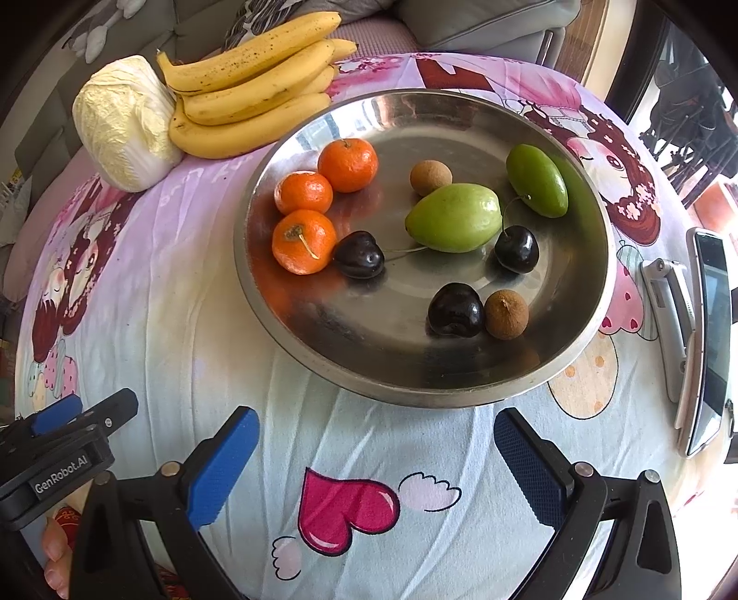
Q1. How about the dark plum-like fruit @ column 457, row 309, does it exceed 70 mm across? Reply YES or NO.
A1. NO.

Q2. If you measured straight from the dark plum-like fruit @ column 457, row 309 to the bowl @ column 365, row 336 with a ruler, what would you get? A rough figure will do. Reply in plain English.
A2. Around 51 mm.

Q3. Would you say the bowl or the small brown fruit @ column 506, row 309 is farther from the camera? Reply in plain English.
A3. The bowl is more distant.

